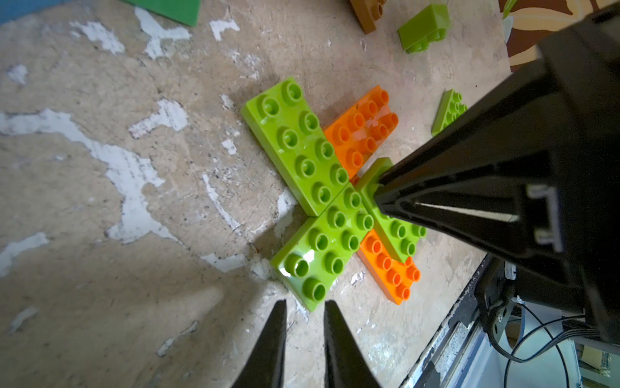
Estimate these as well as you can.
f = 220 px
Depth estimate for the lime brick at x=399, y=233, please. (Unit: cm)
~14.9 centimetres.
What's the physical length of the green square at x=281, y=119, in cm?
~6.0 centimetres.
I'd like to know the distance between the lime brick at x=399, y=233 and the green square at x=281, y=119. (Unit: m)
~0.106 metres.
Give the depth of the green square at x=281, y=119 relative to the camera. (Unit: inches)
~4.2 inches.
